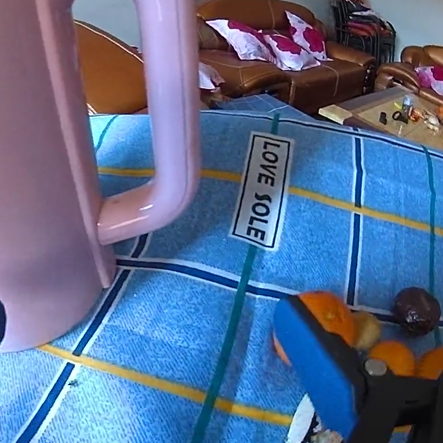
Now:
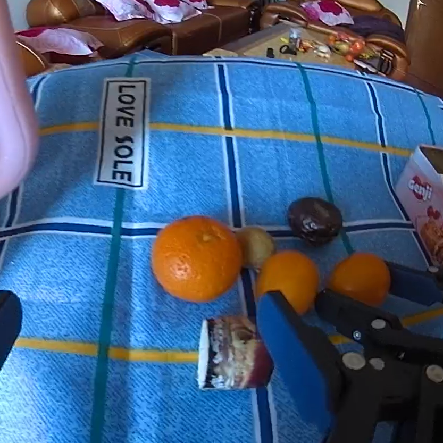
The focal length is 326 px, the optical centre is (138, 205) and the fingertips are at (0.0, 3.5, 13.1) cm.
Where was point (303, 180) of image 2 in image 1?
[413, 268]
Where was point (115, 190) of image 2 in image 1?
[247, 246]
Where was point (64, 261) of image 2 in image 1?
[188, 305]
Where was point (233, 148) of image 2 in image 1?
[359, 226]
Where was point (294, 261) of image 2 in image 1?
[396, 350]
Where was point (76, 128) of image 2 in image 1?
[219, 176]
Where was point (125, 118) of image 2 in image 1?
[267, 176]
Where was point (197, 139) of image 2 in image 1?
[329, 211]
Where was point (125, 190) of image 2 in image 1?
[257, 248]
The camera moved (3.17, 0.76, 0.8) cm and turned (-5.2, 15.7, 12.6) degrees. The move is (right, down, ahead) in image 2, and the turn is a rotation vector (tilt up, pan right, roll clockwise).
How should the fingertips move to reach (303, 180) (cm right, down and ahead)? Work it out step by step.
Same point in image 1: (413, 268)
Lens distortion: too large to triangulate
Depth ≈ 21.9 cm
Right of the camera ≈ 12.2 cm
Down from the camera ≈ -1.9 cm
Offset = (right, down, depth) - fingertips = (12.2, -1.9, 21.9) - (0.0, 3.5, 13.1) = (12.2, -5.4, 8.8) cm
If I closed now, would that point be between the fingertips? no
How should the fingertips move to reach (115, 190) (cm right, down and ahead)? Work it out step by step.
Same point in image 1: (247, 246)
Lens distortion: too large to triangulate
Depth ≈ 21.5 cm
Right of the camera = (x - centre x) · depth / focal length = (115 - 138) · 21.5 / 326 = -1.5 cm
Down from the camera = (y - centre y) · depth / focal length = (190 - 205) · 21.5 / 326 = -1.0 cm
Offset = (right, down, depth) - fingertips = (-1.5, -1.0, 21.5) - (0.0, 3.5, 13.1) = (-1.5, -4.5, 8.4) cm
If I closed now, would that point be between the fingertips? no
